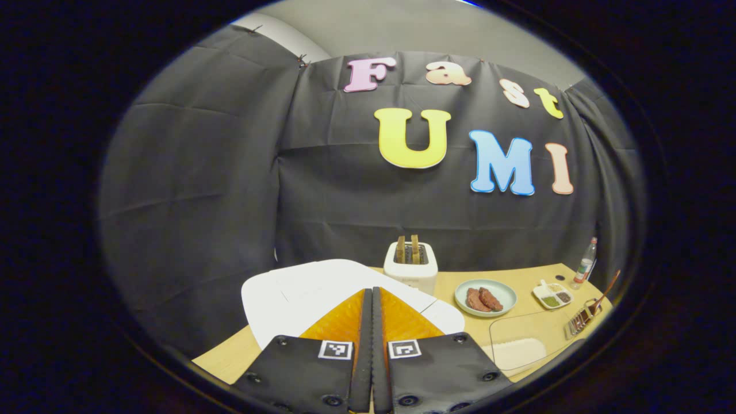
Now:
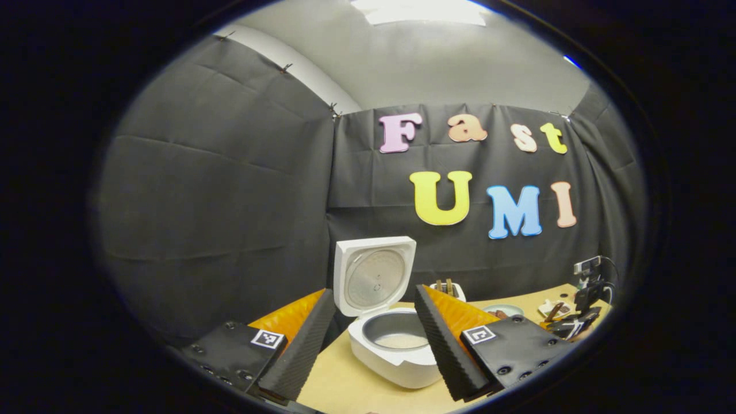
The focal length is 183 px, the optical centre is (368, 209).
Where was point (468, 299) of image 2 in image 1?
[440, 267]
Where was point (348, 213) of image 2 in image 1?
[301, 157]
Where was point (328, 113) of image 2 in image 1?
[294, 62]
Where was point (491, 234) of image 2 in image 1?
[473, 186]
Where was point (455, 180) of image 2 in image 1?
[430, 119]
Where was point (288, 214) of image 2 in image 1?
[231, 158]
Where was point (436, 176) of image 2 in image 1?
[406, 113]
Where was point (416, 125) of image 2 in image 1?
[389, 67]
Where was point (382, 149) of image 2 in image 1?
[346, 89]
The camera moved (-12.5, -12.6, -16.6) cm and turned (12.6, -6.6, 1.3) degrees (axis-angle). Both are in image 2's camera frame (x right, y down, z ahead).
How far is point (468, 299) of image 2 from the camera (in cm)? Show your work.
Same point in image 1: (440, 267)
Lens distortion: too large to triangulate
Estimated depth ≈ 78.7 cm
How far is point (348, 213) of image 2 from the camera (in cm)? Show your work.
Same point in image 1: (301, 157)
Lens distortion: too large to triangulate
Estimated depth ≈ 112.7 cm
